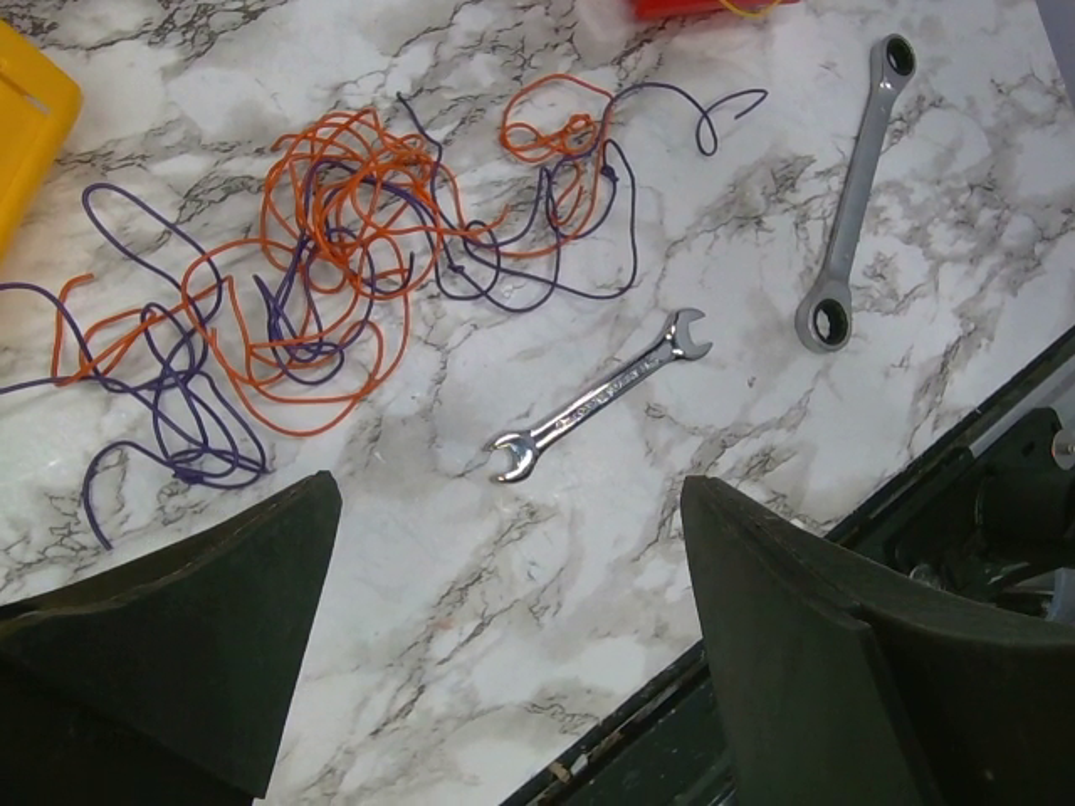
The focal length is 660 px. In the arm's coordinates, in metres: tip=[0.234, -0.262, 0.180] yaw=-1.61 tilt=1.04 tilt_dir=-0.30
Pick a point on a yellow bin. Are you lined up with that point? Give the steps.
Yellow bin: at (39, 96)
Where the gripper would land, going straight down: (385, 488)
Error right in the picture ≈ -0.128 m
Error up in the picture ≈ 0.134 m
Picture right, in the arm's axes = (cos(yaw), sin(yaw)) = (cos(-1.61), sin(-1.61)) = (-0.039, -0.999)
Picture up, in the arm's axes = (-sin(yaw), cos(yaw)) = (0.999, -0.039)
Move = error right × picture right + error up × picture up = -0.128 × (-0.039, -0.999) + 0.134 × (0.999, -0.039) = (0.139, 0.123) m
Goal = tip + move = (0.234, -0.262) + (0.139, 0.123) = (0.373, -0.139) m
Distance to move = √(0.139² + 0.123²) = 0.186 m
Lined up (within 0.02 m)? 0.186 ≥ 0.02, so no
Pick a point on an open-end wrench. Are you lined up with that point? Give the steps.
Open-end wrench: at (674, 345)
Where the gripper would land, going straight down: (385, 488)
Error right in the picture ≈ 0.153 m
Error up in the picture ≈ 0.077 m
Picture right, in the arm's axes = (cos(yaw), sin(yaw)) = (cos(-1.61), sin(-1.61)) = (-0.039, -0.999)
Picture up, in the arm's axes = (-sin(yaw), cos(yaw)) = (0.999, -0.039)
Move = error right × picture right + error up × picture up = 0.153 × (-0.039, -0.999) + 0.077 × (0.999, -0.039) = (0.071, -0.156) m
Goal = tip + move = (0.234, -0.262) + (0.071, -0.156) = (0.305, -0.418) m
Distance to move = √(0.071² + (-0.156)²) = 0.171 m
Lined up (within 0.02 m)? 0.171 ≥ 0.02, so no
